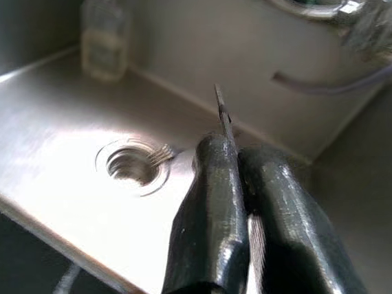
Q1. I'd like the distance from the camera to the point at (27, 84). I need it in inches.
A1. 17.7in

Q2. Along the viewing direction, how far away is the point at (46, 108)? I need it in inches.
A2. 17.1in

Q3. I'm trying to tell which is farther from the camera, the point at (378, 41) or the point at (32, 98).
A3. the point at (32, 98)

